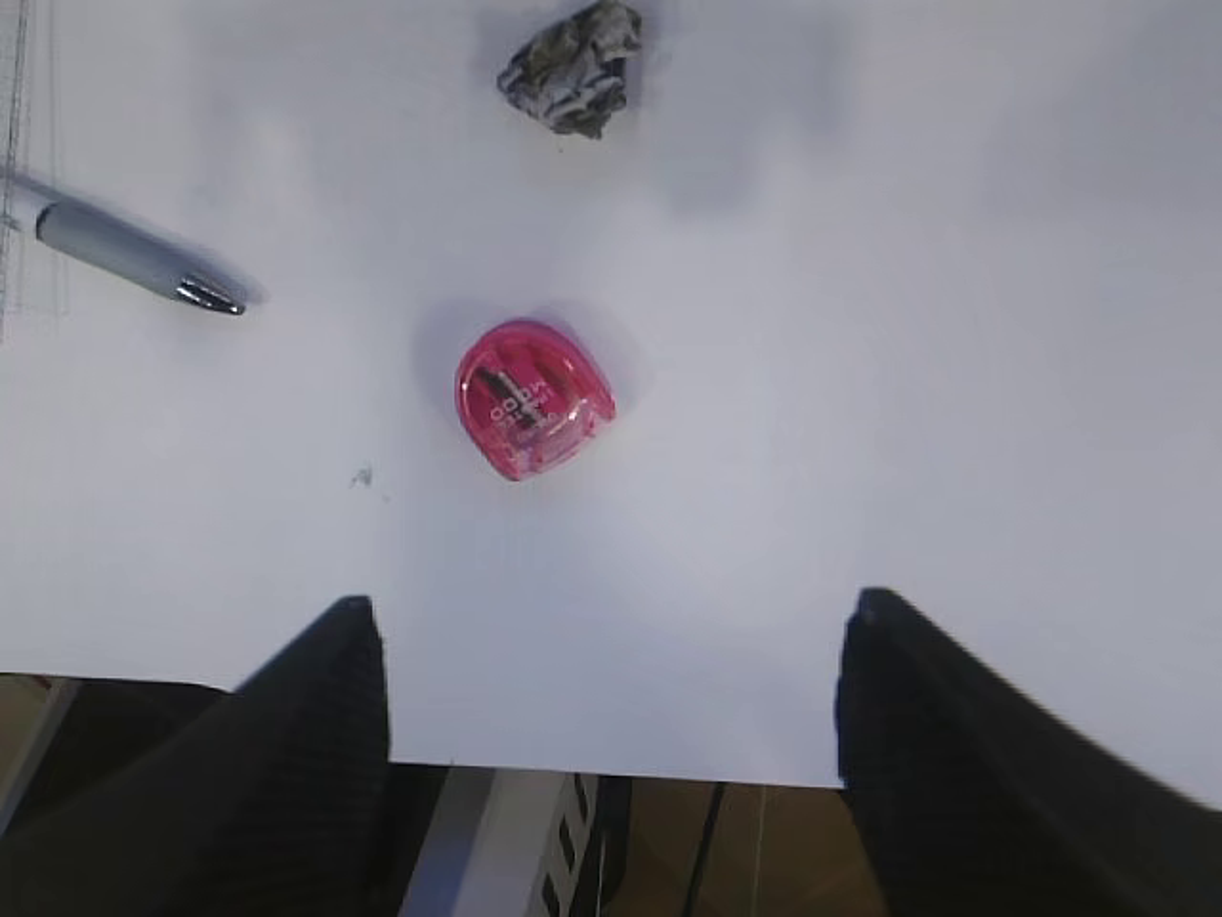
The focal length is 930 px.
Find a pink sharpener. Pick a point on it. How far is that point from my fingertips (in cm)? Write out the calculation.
Where the fingertips would meet: pixel (605, 618), depth ≈ 12.1 cm
Pink sharpener: pixel (531, 400), depth ≈ 25.0 cm
Ahead = object depth - fingertip depth = 25.0 - 12.1 = 12.9 cm
Right of the fingertips ≈ -2.1 cm
Down from the fingertips ≈ -3.1 cm
Straight-line distance = √(ahead² + right² + down²) = √(12.9² + (-2.1)² + (-3.1)²) = 13.4 cm
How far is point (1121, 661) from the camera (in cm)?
27.9
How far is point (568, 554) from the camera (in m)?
0.279
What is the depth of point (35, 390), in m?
0.273
